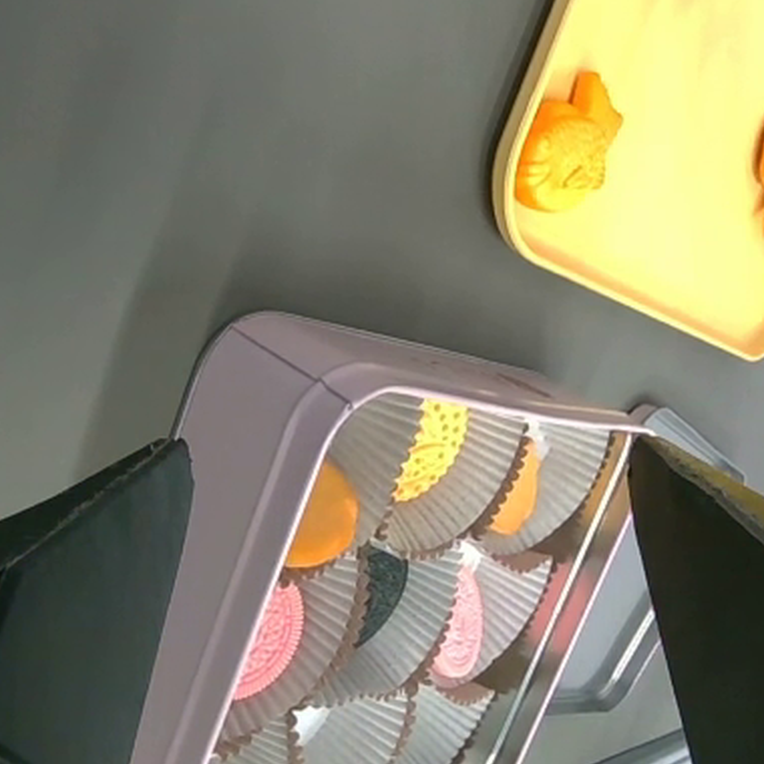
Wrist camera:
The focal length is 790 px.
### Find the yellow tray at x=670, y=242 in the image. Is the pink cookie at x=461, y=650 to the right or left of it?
left

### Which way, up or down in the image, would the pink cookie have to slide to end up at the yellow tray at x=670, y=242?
up

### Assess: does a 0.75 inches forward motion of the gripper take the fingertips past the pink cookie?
No

